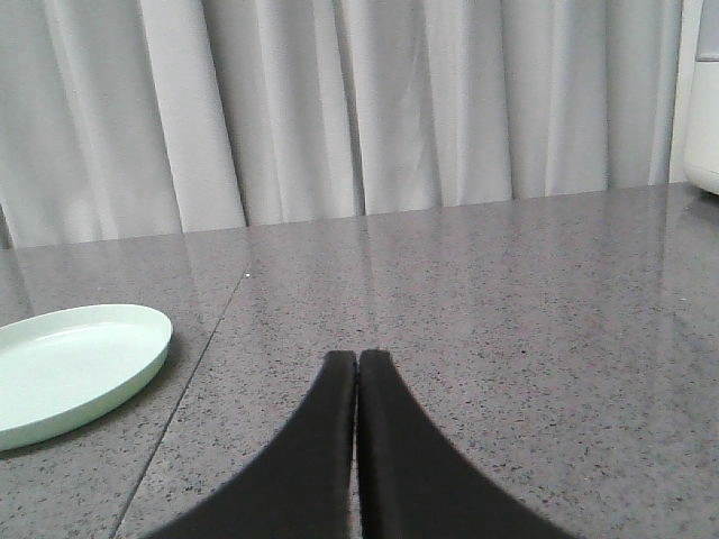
> Find a plate and give the pixel. If something is missing from the image, reply "N/A".
(x=72, y=371)
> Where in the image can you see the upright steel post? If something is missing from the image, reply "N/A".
N/A
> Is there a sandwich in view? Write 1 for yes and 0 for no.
0
